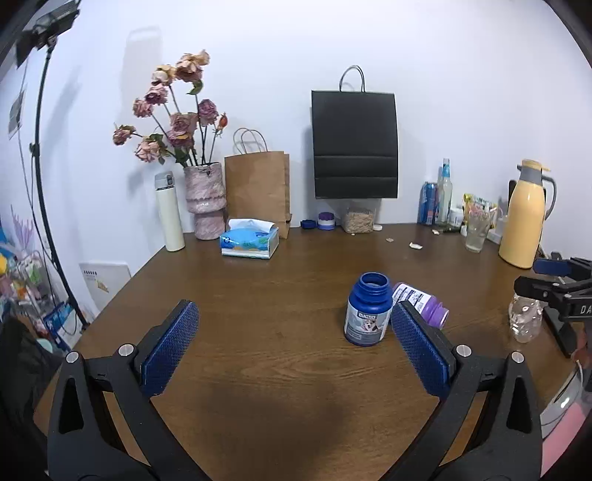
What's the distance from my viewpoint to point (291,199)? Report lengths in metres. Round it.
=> 0.75 metres
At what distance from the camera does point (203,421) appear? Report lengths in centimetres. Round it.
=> 17 centimetres
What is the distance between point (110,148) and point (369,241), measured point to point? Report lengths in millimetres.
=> 1019 millimetres
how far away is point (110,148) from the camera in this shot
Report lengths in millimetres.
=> 640 millimetres
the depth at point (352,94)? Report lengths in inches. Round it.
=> 21 inches
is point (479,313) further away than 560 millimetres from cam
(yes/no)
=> No
